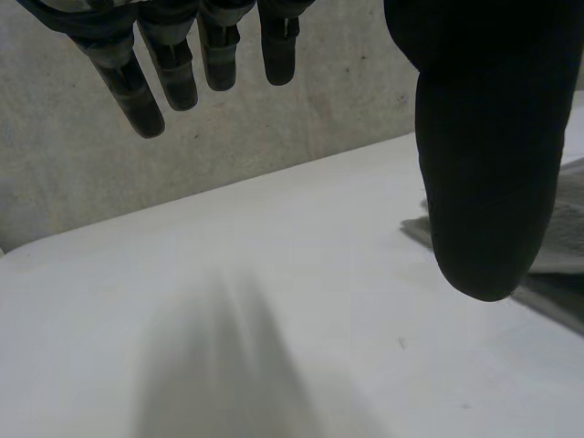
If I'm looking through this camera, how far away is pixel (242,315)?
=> 0.275 m.
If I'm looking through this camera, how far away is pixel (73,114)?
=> 0.568 m.
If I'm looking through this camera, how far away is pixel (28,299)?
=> 0.380 m.
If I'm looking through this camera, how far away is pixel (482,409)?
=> 0.168 m.
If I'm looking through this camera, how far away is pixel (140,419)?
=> 0.198 m.
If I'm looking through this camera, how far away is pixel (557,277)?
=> 0.243 m.
